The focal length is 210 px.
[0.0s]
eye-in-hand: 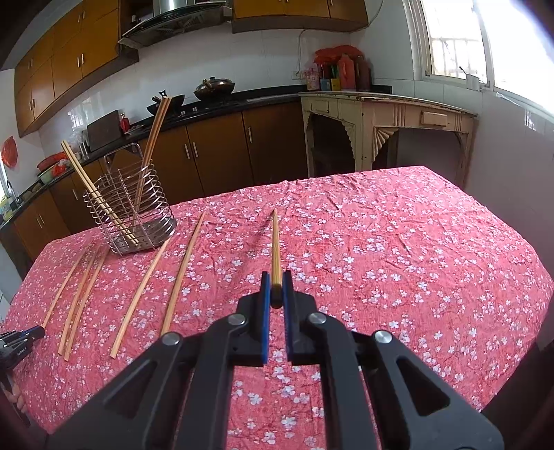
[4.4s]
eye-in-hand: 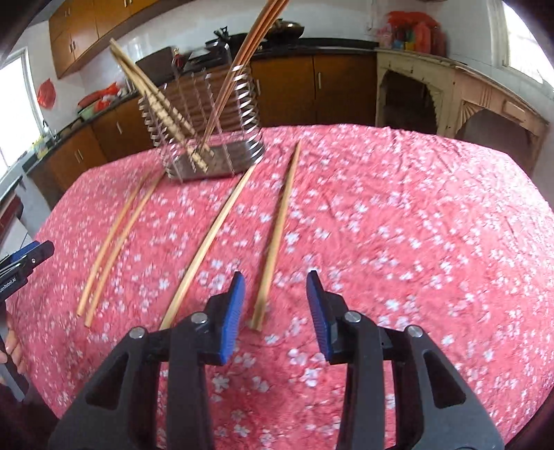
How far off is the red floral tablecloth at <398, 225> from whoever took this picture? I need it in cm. 17.6 centimetres
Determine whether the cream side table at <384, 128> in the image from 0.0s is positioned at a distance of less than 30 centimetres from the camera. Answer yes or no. No
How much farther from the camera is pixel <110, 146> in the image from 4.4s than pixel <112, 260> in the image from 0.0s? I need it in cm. 106.9 centimetres
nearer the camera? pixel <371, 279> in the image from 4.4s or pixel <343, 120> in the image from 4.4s Pixel <371, 279> in the image from 4.4s
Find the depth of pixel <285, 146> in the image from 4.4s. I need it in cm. 29.5 centimetres
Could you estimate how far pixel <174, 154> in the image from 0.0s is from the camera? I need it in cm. 125.9 centimetres
